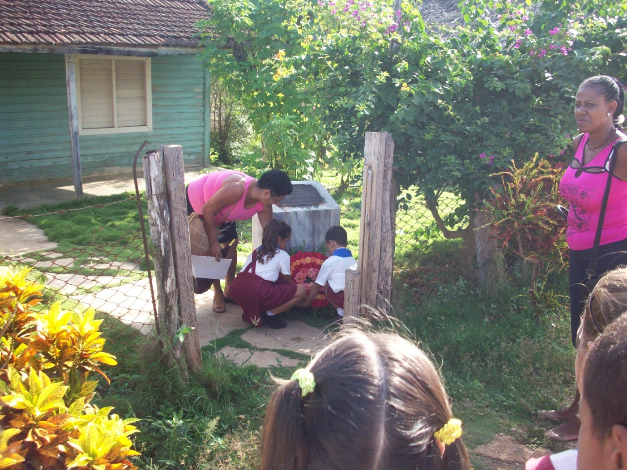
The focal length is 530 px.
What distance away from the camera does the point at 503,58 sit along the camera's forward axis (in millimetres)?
4469

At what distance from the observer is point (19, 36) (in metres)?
7.51

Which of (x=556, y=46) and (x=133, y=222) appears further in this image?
(x=133, y=222)

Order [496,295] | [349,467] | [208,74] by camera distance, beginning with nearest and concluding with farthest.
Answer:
[349,467]
[496,295]
[208,74]

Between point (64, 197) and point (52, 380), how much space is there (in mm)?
7217

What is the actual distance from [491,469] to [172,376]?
71.8 inches

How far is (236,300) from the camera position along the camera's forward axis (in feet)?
14.6

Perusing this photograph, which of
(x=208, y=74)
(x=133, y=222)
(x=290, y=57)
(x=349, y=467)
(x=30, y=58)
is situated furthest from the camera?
(x=208, y=74)

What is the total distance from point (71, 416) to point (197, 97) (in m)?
10.7

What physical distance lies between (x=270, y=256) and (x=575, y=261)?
2329 millimetres

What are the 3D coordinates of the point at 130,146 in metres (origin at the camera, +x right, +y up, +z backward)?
(-3.75, 1.82, -10.88)

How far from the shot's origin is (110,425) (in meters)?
1.87

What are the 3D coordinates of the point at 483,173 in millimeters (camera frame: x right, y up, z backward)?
(1397, 505, -4375)

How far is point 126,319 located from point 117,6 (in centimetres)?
753

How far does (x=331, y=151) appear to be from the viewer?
8.42 m

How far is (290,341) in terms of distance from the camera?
4.27 m

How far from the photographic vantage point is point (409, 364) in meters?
1.34

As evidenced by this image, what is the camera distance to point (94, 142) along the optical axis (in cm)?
1027

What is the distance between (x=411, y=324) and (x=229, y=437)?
1730mm

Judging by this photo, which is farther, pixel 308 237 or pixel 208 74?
pixel 208 74

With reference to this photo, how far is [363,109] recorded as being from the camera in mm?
4062

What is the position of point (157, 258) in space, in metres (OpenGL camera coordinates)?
(-0.88, -0.13, -3.01)

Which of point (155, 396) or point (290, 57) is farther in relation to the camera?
point (290, 57)
